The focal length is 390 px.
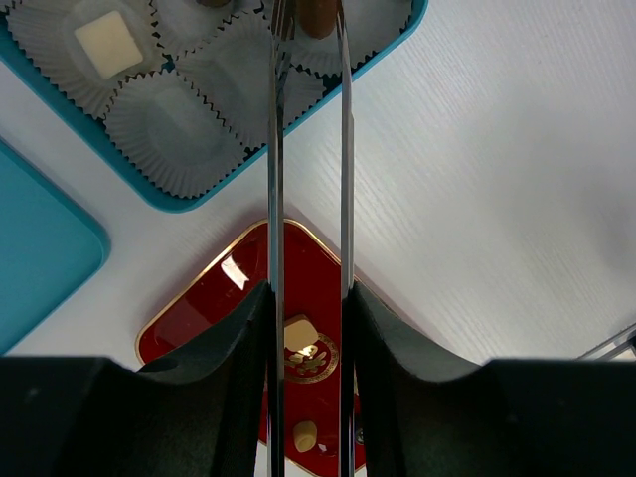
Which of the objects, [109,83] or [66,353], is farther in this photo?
[66,353]

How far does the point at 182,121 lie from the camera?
0.248 m

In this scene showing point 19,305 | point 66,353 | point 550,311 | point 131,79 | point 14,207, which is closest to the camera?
point 131,79

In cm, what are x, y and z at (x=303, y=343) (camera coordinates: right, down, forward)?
(-1.2, 8.2, 31.1)

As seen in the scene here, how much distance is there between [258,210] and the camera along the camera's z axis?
0.278 meters

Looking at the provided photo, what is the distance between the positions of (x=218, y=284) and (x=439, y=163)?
187mm

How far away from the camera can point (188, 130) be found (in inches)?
9.84

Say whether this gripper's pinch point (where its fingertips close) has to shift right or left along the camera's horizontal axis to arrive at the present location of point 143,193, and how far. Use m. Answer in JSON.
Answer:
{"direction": "left", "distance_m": 0.094}

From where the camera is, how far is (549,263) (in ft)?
1.045

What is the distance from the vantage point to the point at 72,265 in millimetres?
280

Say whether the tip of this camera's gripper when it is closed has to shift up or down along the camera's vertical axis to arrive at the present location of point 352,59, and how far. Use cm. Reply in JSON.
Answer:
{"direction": "up", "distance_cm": 12.2}

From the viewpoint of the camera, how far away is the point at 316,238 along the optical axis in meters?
0.272

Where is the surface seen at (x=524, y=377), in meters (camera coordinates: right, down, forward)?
(0.018, 0.012, 0.034)

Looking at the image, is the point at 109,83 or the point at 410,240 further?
the point at 410,240

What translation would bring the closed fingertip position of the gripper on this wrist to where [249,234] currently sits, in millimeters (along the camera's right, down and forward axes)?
(-45, -23, 127)

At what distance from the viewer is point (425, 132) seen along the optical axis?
0.267 metres

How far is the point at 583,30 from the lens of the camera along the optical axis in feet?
0.820

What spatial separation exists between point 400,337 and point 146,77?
0.659 feet

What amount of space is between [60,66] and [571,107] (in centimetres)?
32.6

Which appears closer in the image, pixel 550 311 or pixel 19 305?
pixel 19 305

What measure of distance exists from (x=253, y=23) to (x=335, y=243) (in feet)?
0.506

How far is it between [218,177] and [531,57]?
8.58 inches

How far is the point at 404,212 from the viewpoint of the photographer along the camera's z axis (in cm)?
28.9

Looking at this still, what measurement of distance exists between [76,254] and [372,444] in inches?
10.59

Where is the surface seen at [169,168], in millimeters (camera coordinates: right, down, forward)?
(-97, -47, 253)

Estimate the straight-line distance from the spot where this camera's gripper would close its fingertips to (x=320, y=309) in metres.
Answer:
0.169

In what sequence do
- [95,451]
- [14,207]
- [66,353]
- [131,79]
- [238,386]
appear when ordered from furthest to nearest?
[66,353], [14,207], [131,79], [238,386], [95,451]
